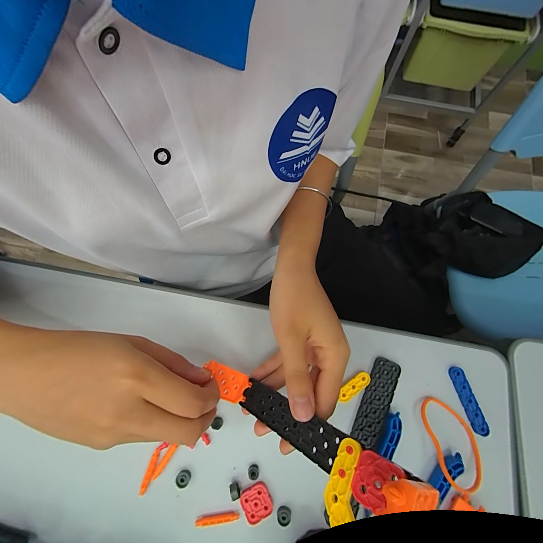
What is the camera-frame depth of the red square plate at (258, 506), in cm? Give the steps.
Opposite edges: (249, 486), (263, 520)
Actual span across the line of sight ~ 3.3 cm
Span in pixels = sqrt((263 - 249)**2 + (520 - 486)**2) = 37 px
Focal length ~ 260 px
Depth = focal length * actual span / span in pixels = 260 * 3.3 / 37 = 23.2 cm
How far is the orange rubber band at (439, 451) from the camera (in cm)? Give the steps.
Opposite edges: (432, 396), (470, 495)
Actual span across the line of sight ~ 9.8 cm
Span in pixels = sqrt((470 - 432)**2 + (495 - 396)**2) = 106 px
Depth = focal length * actual span / span in pixels = 260 * 9.8 / 106 = 24.0 cm
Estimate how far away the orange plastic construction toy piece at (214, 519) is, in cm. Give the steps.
Opposite edges: (194, 522), (239, 515)
Actual span across the line of sight ~ 4.0 cm
Span in pixels = sqrt((239 - 194)**2 + (522 - 515)**2) = 46 px
Depth = focal length * actual span / span in pixels = 260 * 4.0 / 46 = 22.6 cm
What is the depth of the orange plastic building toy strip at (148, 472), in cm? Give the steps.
Opposite edges: (158, 449), (140, 496)
Actual span across the line of sight ~ 4.6 cm
Span in pixels = sqrt((158 - 140)**2 + (496 - 449)**2) = 50 px
Depth = focal length * actual span / span in pixels = 260 * 4.6 / 50 = 23.9 cm
